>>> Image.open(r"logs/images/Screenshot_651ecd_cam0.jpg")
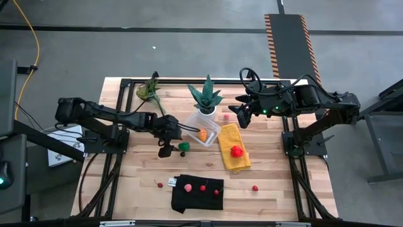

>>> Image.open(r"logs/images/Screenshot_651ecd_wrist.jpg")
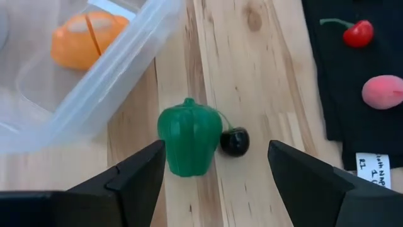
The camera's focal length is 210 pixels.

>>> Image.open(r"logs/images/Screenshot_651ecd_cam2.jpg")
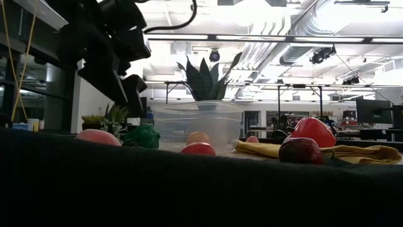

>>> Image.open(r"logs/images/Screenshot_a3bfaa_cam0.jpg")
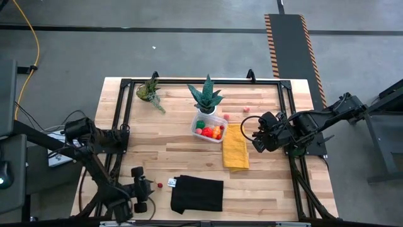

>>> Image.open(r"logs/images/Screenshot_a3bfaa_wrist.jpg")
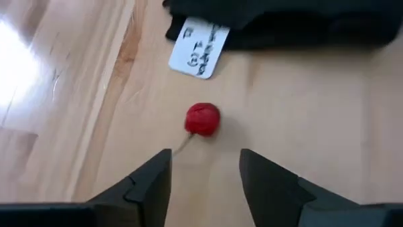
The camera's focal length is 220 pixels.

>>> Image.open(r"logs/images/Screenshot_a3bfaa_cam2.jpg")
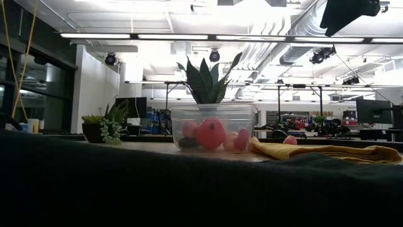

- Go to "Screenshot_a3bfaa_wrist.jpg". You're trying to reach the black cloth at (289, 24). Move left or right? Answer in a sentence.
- Relative to the gripper, the black cloth at (289, 24) is on the right.
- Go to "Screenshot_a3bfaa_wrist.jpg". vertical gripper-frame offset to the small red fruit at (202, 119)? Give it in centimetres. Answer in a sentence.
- The end-effector-frame vertical offset from the gripper line to the small red fruit at (202, 119) comes out to 1.1 centimetres up.
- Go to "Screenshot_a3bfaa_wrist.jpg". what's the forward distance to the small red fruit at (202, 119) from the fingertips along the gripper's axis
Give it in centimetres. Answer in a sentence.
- The fingertips would come level with the small red fruit at (202, 119) after a forward move of 2.8 centimetres.
